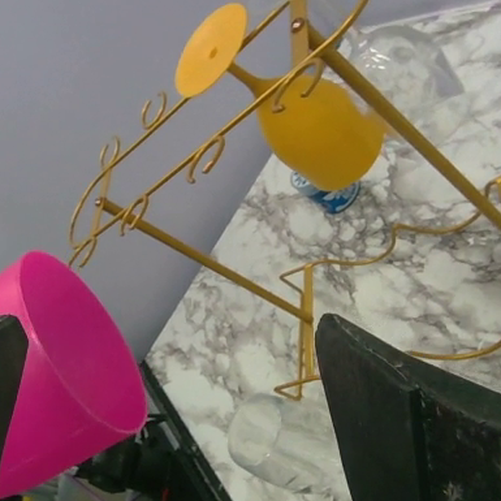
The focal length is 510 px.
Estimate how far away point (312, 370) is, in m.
0.57
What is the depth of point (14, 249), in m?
0.86
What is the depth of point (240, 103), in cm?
94.0
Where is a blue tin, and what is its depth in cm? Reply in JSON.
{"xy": [337, 202], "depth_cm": 69.6}
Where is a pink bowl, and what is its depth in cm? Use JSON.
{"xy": [77, 336], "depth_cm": 22.5}
